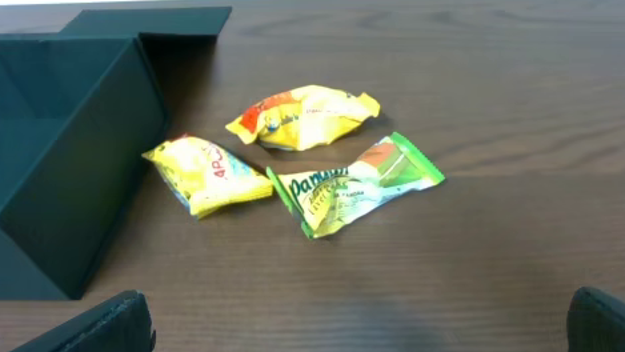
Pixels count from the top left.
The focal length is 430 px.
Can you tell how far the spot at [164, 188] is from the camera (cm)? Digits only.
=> 33.6
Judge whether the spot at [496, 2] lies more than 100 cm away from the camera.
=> No.
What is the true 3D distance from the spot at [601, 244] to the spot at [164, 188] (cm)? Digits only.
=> 30.7
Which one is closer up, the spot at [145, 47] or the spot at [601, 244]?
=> spot at [601, 244]
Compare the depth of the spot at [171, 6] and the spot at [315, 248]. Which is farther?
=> spot at [171, 6]
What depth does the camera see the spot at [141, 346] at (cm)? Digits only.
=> 9.9
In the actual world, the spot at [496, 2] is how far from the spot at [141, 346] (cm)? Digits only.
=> 56.4
